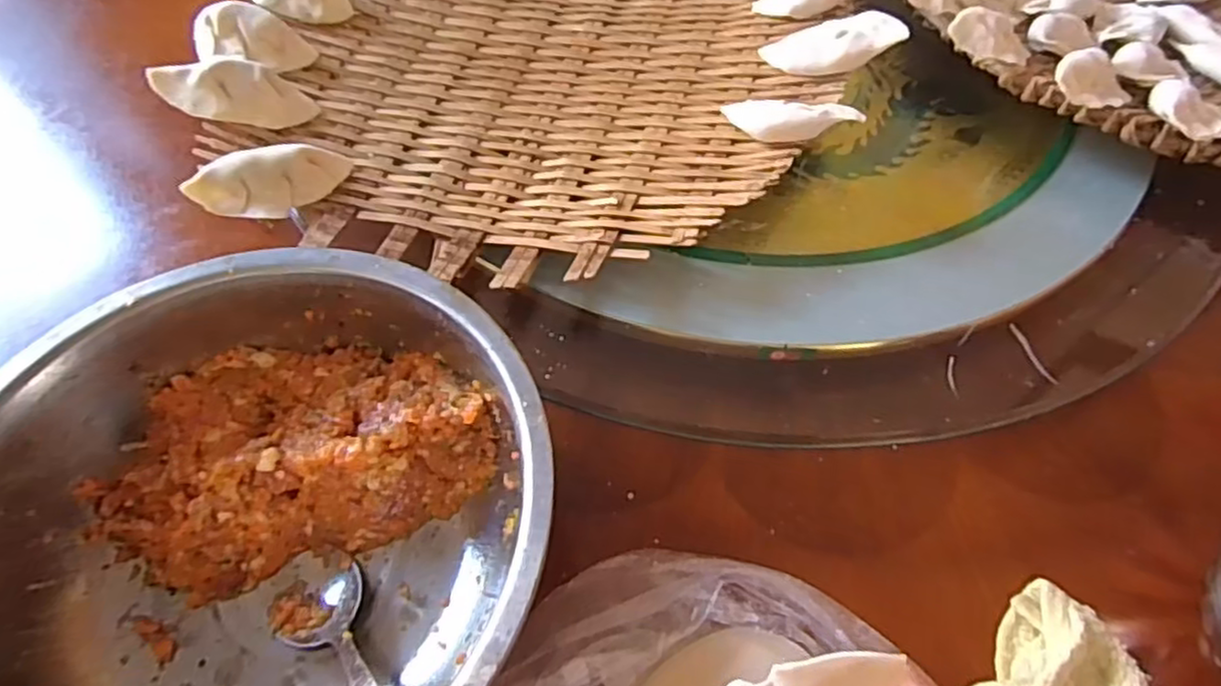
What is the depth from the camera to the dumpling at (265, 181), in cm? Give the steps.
Edges: (180, 191), (353, 165)
True size across the line of sight ≈ 9.0 cm
Size in pixels = √((353 − 180)² + (191 − 165)²) = 175 px
Focal length ≈ 690 px
Depth = focal length × true size / size in pixels = 690 × 9.0 / 175 = 35.5 cm
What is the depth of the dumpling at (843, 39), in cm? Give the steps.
Edges: (776, 69), (904, 23)
True size across the line of sight ≈ 8.1 cm
Size in pixels = √((904 − 776)² + (69 − 23)²) = 136 px
Depth = focal length × true size / size in pixels = 690 × 8.1 / 136 = 41.1 cm
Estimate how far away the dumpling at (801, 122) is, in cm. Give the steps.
Edges: (726, 119), (865, 119)
True size across the line of sight ≈ 7.6 cm
Size in pixels = 865 − 726 = 139 px
Depth = focal length × true size / size in pixels = 690 × 7.6 / 139 = 37.7 cm
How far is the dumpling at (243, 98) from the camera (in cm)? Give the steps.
Edges: (146, 80), (318, 106)
True size across the line of sight ≈ 9.7 cm
Size in pixels = √((318 − 146)² + (106 − 80)²) = 174 px
Depth = focal length × true size / size in pixels = 690 × 9.7 / 174 = 38.5 cm
